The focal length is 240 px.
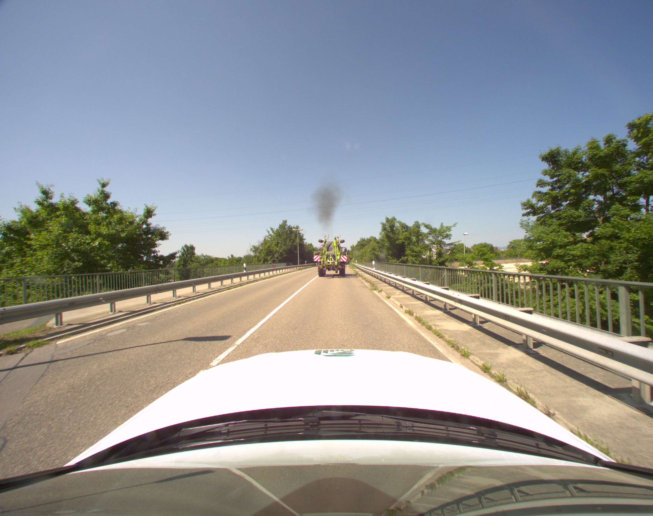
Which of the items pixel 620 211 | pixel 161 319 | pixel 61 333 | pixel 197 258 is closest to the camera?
pixel 61 333

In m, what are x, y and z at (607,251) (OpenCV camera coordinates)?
(15.65, -0.29, 13.82)

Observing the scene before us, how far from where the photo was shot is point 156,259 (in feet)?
53.2

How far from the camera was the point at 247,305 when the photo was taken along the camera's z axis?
8.44 metres

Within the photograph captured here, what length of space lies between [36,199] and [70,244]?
13.5 feet

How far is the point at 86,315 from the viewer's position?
7163 mm

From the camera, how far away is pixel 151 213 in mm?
16400

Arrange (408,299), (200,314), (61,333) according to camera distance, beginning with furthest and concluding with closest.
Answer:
(408,299) → (200,314) → (61,333)

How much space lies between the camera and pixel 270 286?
46.1 feet

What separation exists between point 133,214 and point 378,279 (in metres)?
17.7

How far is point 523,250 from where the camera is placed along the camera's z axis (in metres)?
17.7

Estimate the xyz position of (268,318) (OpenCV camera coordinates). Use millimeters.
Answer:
(-1663, 1618, 6483)

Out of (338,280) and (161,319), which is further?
(338,280)

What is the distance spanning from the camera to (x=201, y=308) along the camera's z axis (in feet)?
27.0

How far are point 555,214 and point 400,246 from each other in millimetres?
12491

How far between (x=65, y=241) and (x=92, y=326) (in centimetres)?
1027

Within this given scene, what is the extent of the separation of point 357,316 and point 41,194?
2061cm

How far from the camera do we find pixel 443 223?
71.6 feet

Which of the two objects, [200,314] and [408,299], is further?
[408,299]

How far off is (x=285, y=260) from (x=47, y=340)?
49.0m

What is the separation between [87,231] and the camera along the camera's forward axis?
49.8 ft

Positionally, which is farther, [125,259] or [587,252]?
[587,252]

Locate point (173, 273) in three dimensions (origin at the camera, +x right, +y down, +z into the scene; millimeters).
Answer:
(-10248, 1094, 15895)
